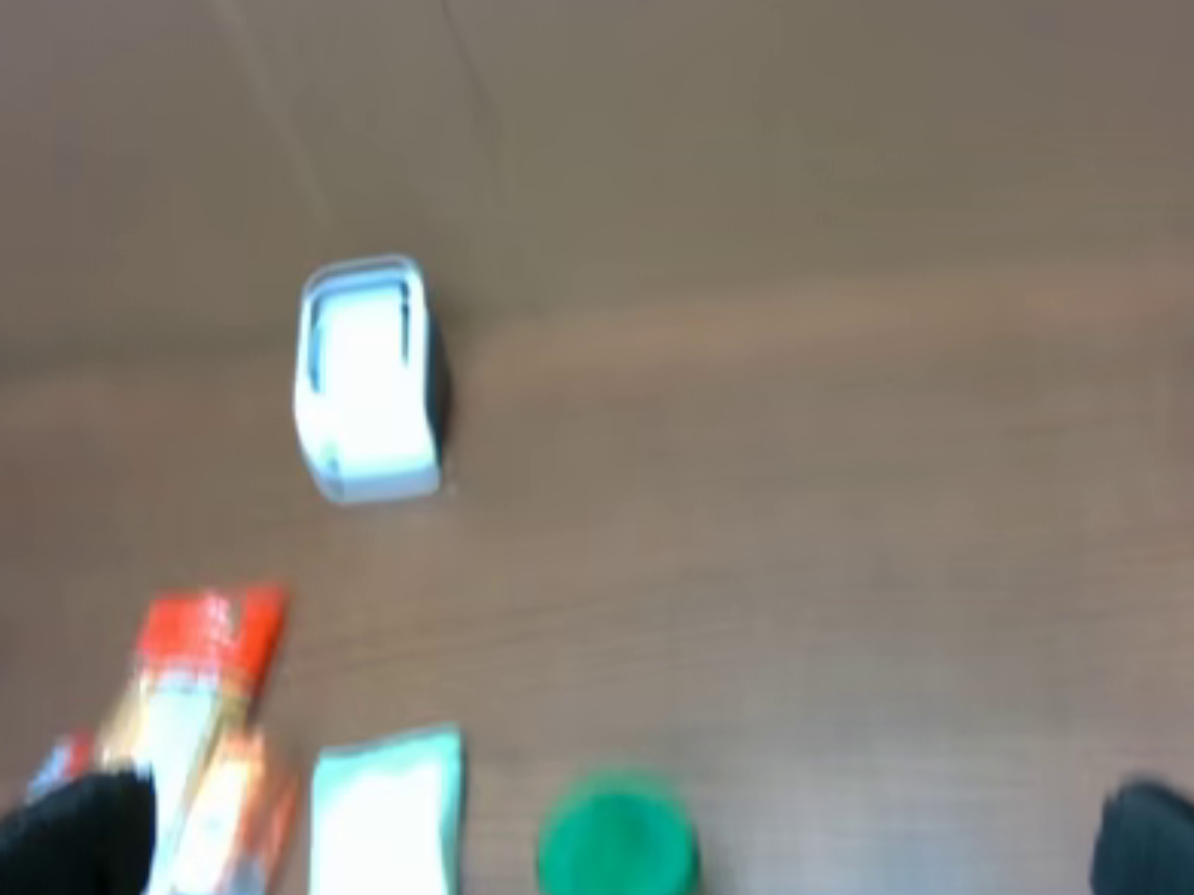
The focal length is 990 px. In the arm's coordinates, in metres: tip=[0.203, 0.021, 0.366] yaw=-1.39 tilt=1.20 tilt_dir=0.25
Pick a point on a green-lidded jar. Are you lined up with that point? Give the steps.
Green-lidded jar: at (619, 859)
Going straight down, the gripper lands: below the image
Error right in the image ≈ -0.058 m
Error up in the image ≈ 0.117 m
Image right, in the arm's axes = (cos(yaw), sin(yaw)) = (cos(-1.39), sin(-1.39)) = (0.180, -0.984)
Image up, in the arm's axes = (-sin(yaw), cos(yaw)) = (0.984, 0.180)
Move = error right × image right + error up × image up = -0.058 × (0.180, -0.984) + 0.117 × (0.984, 0.180) = (0.105, 0.078) m
Target = tip + move = (0.203, 0.021) + (0.105, 0.078) = (0.308, 0.099) m
Length of the move = √(0.105² + 0.078²) = 0.131 m
Lined up (within 0.02 m)? 0.131 ≥ 0.02, so no
